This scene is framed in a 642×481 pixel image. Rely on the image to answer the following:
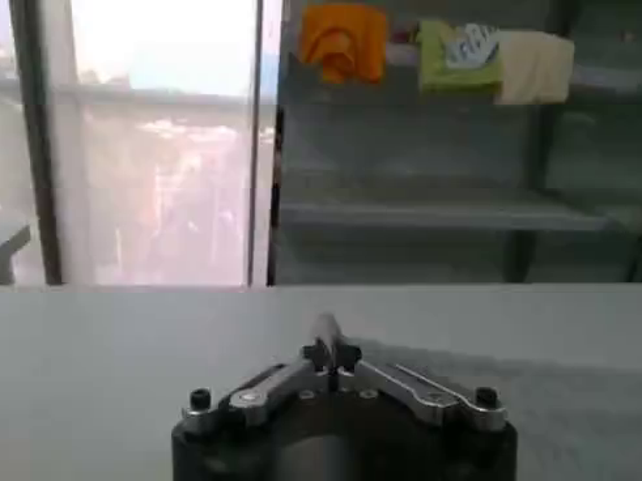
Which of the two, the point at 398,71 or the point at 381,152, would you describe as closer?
the point at 398,71

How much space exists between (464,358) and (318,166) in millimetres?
1054

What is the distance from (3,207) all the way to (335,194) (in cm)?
118.0

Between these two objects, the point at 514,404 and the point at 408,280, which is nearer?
the point at 514,404

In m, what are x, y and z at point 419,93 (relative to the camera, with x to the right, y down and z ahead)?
(0.300, -0.453, 1.346)

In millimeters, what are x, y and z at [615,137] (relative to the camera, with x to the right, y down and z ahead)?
(824, -288, 1239)

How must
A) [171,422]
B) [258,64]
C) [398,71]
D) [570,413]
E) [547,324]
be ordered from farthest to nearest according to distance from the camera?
[258,64]
[398,71]
[547,324]
[570,413]
[171,422]

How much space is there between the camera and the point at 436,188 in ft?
4.269

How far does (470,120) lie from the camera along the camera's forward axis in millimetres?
1412

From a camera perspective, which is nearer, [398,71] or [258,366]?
[258,366]

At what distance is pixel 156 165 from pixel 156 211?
0.163 m

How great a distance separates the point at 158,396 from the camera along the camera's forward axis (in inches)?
11.07

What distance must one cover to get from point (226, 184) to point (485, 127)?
0.890m

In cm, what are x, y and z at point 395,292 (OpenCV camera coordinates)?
(8.1, 5.7, 47.6)

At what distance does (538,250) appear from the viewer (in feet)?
5.000

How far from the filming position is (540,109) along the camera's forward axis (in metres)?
1.432

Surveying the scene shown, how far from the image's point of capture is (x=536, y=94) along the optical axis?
1023 millimetres

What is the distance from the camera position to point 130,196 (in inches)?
58.63

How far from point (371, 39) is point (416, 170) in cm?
60.0

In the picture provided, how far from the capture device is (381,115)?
134.6 centimetres

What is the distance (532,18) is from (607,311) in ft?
4.063

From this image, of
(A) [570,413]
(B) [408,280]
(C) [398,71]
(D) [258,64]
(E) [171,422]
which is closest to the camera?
(E) [171,422]

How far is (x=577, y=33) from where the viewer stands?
1340mm
